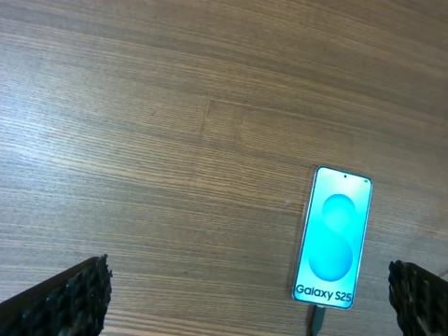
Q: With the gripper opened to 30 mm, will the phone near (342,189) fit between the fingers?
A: No
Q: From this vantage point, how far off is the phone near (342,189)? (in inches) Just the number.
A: 13.3
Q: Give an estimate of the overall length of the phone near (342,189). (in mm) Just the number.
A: 145
